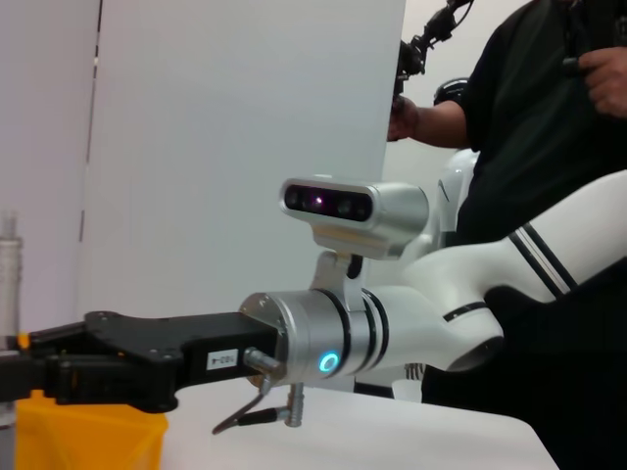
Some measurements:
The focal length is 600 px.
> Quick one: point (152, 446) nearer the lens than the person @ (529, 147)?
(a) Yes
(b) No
a
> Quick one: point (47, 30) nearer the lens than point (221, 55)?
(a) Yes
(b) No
a
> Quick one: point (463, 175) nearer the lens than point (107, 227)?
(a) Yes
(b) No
b
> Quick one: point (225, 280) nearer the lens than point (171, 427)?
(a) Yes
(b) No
b
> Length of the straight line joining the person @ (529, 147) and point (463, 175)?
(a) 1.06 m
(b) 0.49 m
a
